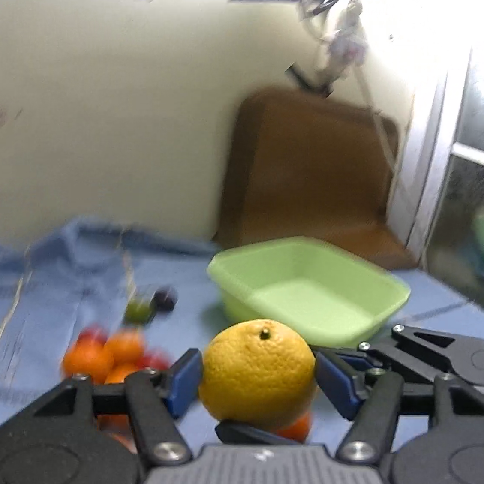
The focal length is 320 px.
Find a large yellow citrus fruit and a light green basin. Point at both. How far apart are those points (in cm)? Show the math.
Large yellow citrus fruit: pixel (258, 373), depth ~ 12.4 cm
Light green basin: pixel (311, 287), depth ~ 41.2 cm
Difference in the image plane ~ 7.0 cm
Depth difference = 41.2 - 12.4 = 28.8 cm
Straight-line distance = sqrt(difference in the image plane**2 + depth difference**2) = sqrt(7.0**2 + 28.8**2) = 29.6 cm
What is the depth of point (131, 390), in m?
0.08
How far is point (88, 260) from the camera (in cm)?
37.3
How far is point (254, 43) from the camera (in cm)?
36.7
